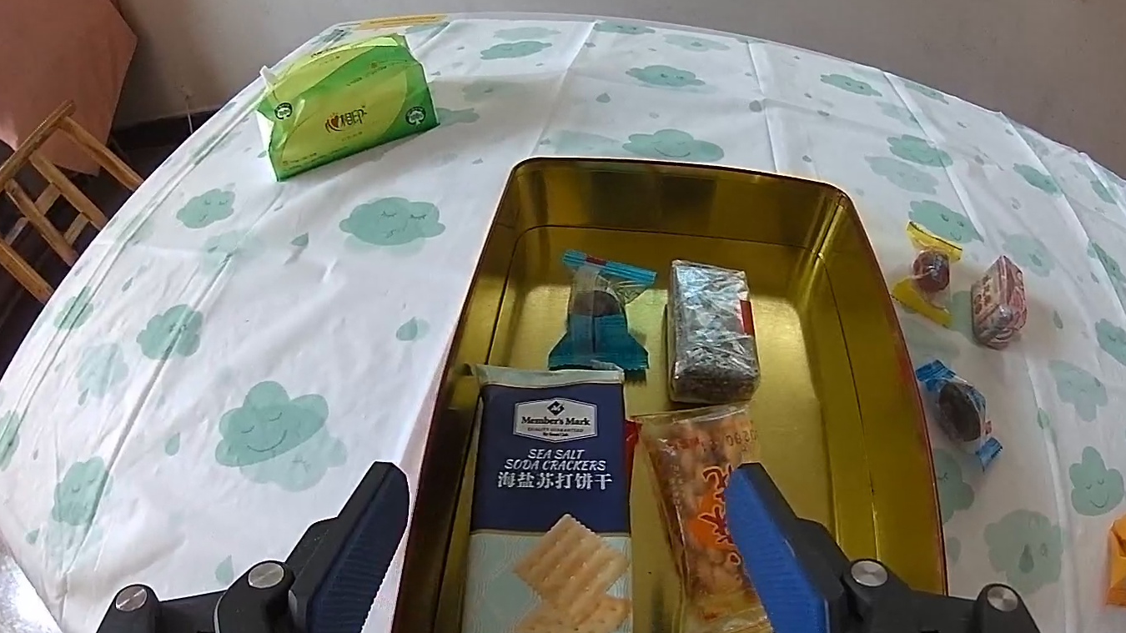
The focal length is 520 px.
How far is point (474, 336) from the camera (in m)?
0.202
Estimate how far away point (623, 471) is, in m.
0.174
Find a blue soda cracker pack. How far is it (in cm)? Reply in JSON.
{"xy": [555, 428], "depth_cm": 18.3}
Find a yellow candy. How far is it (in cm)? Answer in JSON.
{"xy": [930, 273], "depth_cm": 24.0}
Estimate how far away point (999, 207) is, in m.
0.310
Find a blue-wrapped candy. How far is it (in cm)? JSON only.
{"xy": [596, 311], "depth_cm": 22.3}
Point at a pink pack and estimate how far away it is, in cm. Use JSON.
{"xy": [998, 303], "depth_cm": 21.7}
